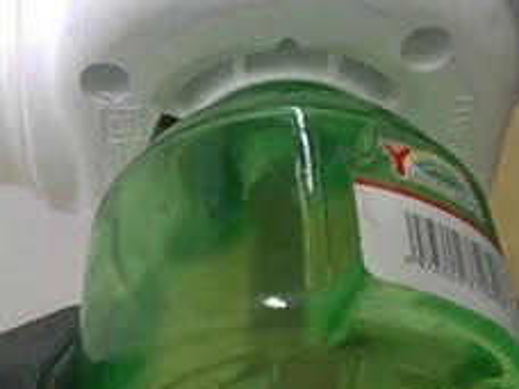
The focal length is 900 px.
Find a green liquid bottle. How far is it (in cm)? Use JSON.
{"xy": [358, 244], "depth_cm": 7.9}
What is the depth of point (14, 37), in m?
0.110
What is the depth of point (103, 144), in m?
0.105
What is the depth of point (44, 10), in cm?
10.9
